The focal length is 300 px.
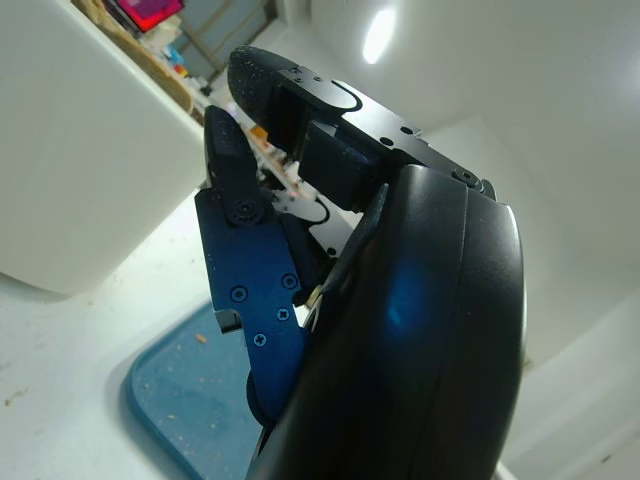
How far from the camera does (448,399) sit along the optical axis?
50 millimetres

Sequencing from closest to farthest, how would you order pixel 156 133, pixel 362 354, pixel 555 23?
1. pixel 362 354
2. pixel 156 133
3. pixel 555 23

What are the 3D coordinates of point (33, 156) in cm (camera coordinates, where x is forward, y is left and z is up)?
(16.5, 15.5, 4.5)

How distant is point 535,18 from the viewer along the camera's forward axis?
1.951 metres

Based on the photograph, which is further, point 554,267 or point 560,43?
point 554,267

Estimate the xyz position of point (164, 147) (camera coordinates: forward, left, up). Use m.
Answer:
(0.190, 0.093, 0.057)

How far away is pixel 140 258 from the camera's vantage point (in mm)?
323

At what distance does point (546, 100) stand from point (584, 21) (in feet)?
1.872

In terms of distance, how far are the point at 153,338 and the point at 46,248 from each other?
111 millimetres

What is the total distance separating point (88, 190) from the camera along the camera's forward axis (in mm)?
187

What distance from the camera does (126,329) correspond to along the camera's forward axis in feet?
0.812

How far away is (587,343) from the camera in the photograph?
3.024 meters

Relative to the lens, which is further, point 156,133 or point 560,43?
point 560,43

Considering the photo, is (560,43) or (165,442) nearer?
(165,442)

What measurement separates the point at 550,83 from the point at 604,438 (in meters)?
3.557

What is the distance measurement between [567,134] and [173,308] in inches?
121.39

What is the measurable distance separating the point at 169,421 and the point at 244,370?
0.369ft

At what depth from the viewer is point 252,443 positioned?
0.863 ft

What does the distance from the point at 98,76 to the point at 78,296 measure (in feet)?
0.544

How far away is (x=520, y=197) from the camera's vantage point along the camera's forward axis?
9.808 ft

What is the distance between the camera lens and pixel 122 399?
206mm

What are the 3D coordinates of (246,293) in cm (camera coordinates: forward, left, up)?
(7.5, 1.6, -1.4)

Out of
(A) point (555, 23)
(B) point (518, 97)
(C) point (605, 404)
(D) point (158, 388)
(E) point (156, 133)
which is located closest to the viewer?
(E) point (156, 133)
